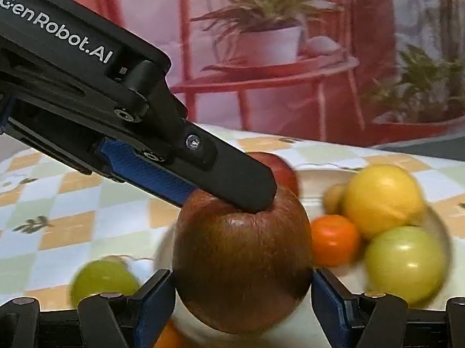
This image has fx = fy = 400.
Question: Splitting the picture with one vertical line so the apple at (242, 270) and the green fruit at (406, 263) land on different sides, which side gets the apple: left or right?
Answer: left

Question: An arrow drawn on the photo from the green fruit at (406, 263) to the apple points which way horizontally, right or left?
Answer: left

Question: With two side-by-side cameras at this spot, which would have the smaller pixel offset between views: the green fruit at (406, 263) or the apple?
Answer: the green fruit

